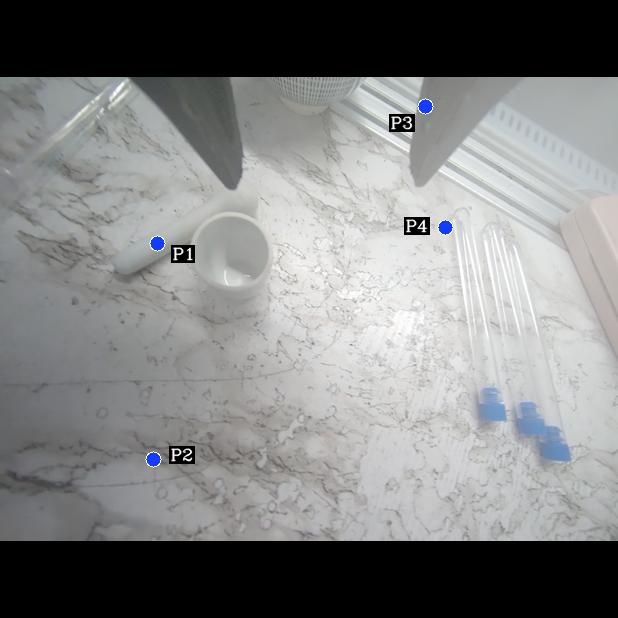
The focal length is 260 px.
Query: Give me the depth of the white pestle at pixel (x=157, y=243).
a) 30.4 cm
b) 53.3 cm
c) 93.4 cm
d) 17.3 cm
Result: d
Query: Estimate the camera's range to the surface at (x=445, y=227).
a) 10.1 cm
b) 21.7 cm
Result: b
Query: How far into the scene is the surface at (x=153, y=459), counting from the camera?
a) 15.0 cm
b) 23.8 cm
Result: a
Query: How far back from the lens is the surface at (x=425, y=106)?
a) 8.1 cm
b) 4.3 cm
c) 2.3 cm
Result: a
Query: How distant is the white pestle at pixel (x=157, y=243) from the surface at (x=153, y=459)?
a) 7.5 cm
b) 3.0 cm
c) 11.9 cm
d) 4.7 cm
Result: c
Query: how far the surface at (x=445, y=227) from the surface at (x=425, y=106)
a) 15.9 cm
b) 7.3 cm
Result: a
